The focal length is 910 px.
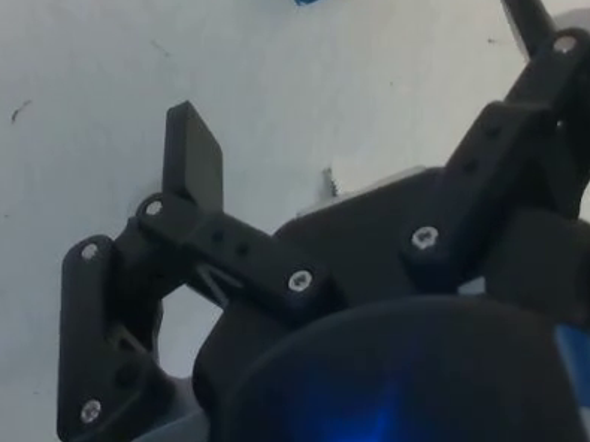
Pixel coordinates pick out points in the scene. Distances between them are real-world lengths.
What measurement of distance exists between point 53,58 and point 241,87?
0.089 m

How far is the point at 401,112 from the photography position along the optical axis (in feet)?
1.458

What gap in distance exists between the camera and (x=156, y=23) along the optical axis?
40.7 cm

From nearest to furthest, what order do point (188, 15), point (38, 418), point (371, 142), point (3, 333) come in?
point (188, 15) < point (371, 142) < point (3, 333) < point (38, 418)

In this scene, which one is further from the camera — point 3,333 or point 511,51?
point 3,333

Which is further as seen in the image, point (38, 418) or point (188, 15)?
point (38, 418)

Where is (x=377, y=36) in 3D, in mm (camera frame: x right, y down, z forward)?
(38, -85, 417)

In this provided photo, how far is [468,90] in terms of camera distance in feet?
1.437

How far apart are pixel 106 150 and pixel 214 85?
67 millimetres

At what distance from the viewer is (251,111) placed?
17.33 inches

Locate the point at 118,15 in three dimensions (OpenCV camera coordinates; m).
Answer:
(-0.080, -0.093, 0.404)

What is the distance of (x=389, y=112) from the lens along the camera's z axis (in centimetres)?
44.4

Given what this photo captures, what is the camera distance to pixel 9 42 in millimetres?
410

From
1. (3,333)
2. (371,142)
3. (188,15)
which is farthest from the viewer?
(3,333)

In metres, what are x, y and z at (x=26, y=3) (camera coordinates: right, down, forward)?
(-0.120, -0.097, 0.398)

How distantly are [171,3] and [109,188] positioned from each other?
0.112 meters

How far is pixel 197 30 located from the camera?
1.348 ft

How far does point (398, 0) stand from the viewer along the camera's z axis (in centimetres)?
40.6

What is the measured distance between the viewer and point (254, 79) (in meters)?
0.429

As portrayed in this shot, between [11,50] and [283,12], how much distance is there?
0.127m

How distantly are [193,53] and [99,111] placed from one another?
0.057 metres
